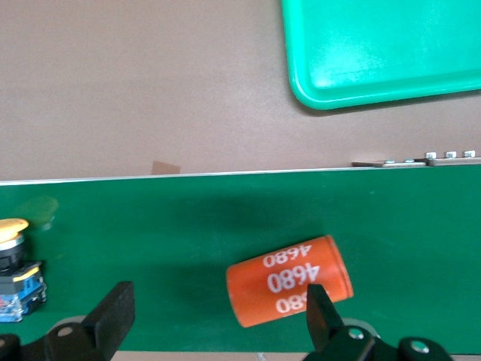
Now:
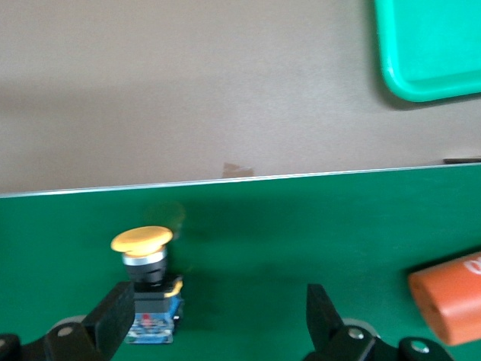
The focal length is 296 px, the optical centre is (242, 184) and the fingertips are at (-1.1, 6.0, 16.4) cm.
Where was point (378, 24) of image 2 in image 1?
[286, 37]
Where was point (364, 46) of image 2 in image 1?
[280, 55]
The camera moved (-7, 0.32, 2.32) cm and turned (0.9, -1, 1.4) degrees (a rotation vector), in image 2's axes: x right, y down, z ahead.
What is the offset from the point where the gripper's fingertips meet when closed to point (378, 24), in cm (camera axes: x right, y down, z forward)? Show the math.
Same point in image 1: (286, 37)
Lens distortion: small
With the camera's turn undone = (286, 37) rotated by (-0.9, 1, -1.4) degrees = (287, 41)
Shift in x = 287 - 378 = -91 px
Pixels from centre = 287 - 242 = 45 px
Depth = (focal length · move right - pixels from centre · move ahead) / shift = (296 · (-7) - 45 · 2.32) / (-91) = (-2072 - 104.4) / (-91) = -2176.4 / (-91) = 23.9 cm
Right of the camera ≈ 11.1 cm
Down from the camera ≈ -13.1 cm
From the fingertips = (right, down, depth) - fingertips = (11.1, -13.1, 23.9) - (-1.1, 6.0, 16.4) = (12.2, -19.1, 7.5) cm
If I closed now, would that point be between the fingertips? no
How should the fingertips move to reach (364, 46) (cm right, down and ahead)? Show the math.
Same point in image 1: (280, 55)
Lens distortion: small
With the camera's turn undone = (280, 55) rotated by (-0.9, 1, -1.4) degrees = (282, 59)
Shift in x = 282 - 364 = -82 px
Pixels from centre = 282 - 242 = 40 px
Depth = (focal length · move right - pixels from centre · move ahead) / shift = (296 · (-7) - 40 · 2.32) / (-82) = (-2072 - 92.8) / (-82) = -2164.8 / (-82) = 26.4 cm
Right of the camera ≈ 11.0 cm
Down from the camera ≈ -12.4 cm
From the fingertips = (right, down, depth) - fingertips = (11.0, -12.4, 26.4) - (-1.1, 6.0, 16.4) = (12.1, -18.4, 10.0) cm
If I closed now, would that point be between the fingertips? no
